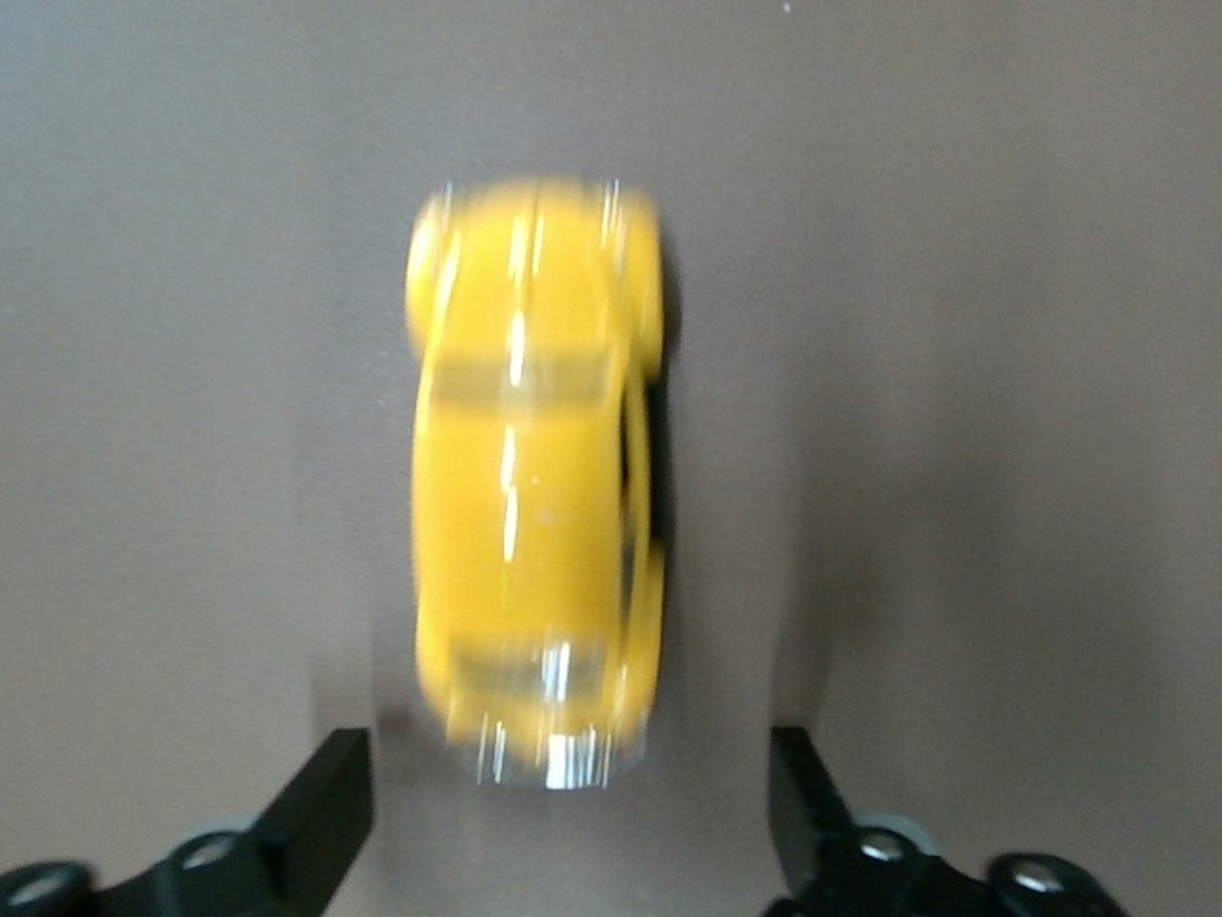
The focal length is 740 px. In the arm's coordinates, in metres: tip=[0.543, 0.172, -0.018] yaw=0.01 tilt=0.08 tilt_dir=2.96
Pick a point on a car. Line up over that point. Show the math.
Car: pixel (537, 469)
Going straight down, the gripper lands at: (570, 746)
Gap right in the image: about 0.002 m
Gap up in the image: about 0.065 m
Image right, in the arm's axes = (cos(yaw), sin(yaw)) = (cos(0.01), sin(0.01)) = (1.000, 0.010)
Image up, in the arm's axes = (-sin(yaw), cos(yaw)) = (-0.010, 1.000)
Move = gap right * image right + gap up * image up = 0.002 * (1.000, 0.010) + 0.065 * (-0.010, 1.000) = (0.001, 0.065) m
New position = tip + move = (0.543, 0.172) + (0.001, 0.065) = (0.544, 0.237) m
Length of the move = sqrt(0.001^2 + 0.065^2) = 0.065 m
Lined up already (within 0.02 m)? 0.065 >= 0.02, so no
